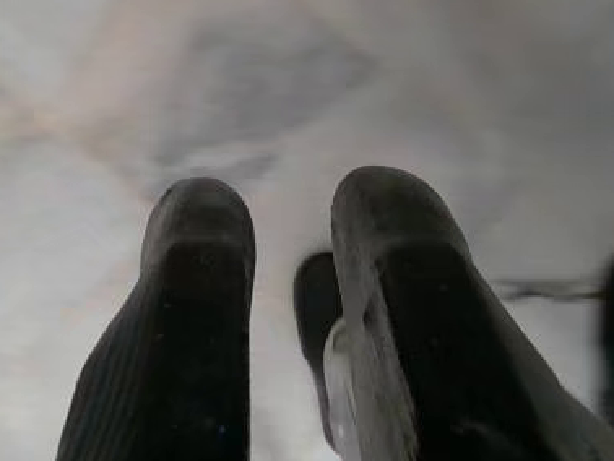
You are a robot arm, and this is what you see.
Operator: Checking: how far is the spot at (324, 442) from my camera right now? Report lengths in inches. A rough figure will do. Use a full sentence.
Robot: From the lens, the spot at (324, 442) is about 26 in away.
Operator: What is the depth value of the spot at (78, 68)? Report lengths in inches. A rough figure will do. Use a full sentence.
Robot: The camera is separated from the spot at (78, 68) by 25 in.
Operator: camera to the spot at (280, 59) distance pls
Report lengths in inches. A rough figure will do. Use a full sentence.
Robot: Seen from the camera, the spot at (280, 59) lies at a depth of 25 in.
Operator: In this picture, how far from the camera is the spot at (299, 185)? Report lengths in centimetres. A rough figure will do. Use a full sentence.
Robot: Along the camera's viewing axis, the spot at (299, 185) is 65 cm out.
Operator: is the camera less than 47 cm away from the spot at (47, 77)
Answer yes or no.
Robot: No
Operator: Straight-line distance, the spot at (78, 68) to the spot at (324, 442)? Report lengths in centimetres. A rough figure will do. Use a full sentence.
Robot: Measured point to point, the spot at (78, 68) and the spot at (324, 442) are 44 cm apart.
